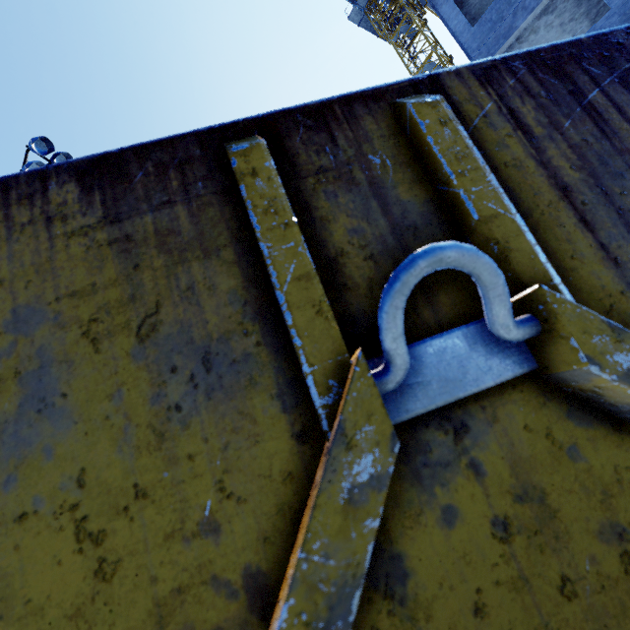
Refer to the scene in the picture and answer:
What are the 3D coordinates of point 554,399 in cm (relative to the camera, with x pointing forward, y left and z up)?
(45, -34, -12)

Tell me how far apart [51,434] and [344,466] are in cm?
39

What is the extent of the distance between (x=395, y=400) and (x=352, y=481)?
0.14 meters

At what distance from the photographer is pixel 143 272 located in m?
0.50

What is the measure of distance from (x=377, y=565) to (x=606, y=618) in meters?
0.28

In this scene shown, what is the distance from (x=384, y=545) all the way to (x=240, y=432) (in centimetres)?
23

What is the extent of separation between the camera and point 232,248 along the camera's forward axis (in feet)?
1.68

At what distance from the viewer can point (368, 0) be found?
29938mm

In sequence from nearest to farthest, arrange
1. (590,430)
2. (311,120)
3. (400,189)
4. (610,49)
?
1. (590,430)
2. (400,189)
3. (311,120)
4. (610,49)

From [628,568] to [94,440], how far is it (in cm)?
70

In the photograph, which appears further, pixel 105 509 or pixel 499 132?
pixel 499 132

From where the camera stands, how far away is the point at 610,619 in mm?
374

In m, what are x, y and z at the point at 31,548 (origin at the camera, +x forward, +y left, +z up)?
(0.38, 0.34, -0.28)

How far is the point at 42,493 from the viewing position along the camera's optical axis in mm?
399

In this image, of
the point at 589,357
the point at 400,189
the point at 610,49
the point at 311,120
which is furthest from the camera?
the point at 610,49

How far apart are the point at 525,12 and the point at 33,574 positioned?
1832 cm

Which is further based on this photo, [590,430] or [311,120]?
[311,120]

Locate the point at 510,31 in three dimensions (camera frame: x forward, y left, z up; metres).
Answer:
(12.28, -7.62, 11.03)

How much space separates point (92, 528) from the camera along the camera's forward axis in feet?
1.28

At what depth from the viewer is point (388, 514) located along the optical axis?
402 millimetres

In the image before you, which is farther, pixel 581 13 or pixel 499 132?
pixel 581 13

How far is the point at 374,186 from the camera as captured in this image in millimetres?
557

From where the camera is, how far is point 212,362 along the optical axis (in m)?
0.45
